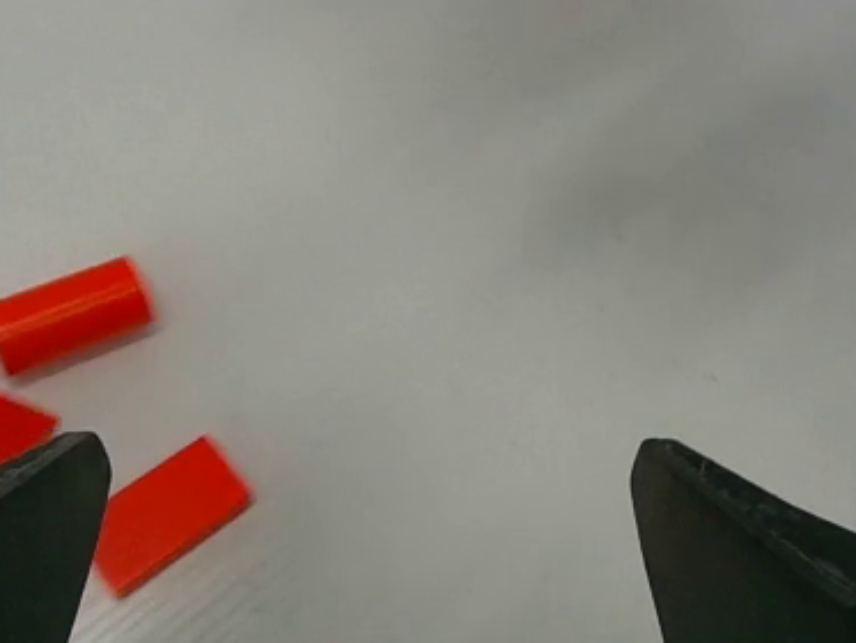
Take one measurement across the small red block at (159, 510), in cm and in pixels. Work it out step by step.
Real size ≈ 2.6 cm
Edges: (138, 480), (187, 549)
Size in pixels = sqrt((187 - 138)^2 + (549 - 480)^2) = 85 px
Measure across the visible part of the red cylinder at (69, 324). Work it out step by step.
Real size ≈ 2.4 cm
Edges: (55, 281), (79, 351)
Size in pixels = sqrt((79 - 55)^2 + (351 - 281)^2) = 74 px
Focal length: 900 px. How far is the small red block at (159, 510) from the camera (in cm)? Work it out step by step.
Depth = focal length * real size / size in pixels = 900 * 2.6 / 85 = 27.5 cm
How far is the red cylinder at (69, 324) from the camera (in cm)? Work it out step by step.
Depth = focal length * real size / size in pixels = 900 * 2.4 / 74 = 29.2 cm
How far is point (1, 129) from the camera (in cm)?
32.3
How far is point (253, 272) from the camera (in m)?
0.326
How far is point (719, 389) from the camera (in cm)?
35.5
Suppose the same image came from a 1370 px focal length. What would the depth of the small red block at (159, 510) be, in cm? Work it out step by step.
Depth = focal length * real size / size in pixels = 1370 * 2.6 / 85 = 41.9 cm
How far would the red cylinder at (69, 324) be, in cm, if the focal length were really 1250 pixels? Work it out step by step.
Depth = focal length * real size / size in pixels = 1250 * 2.4 / 74 = 40.5 cm
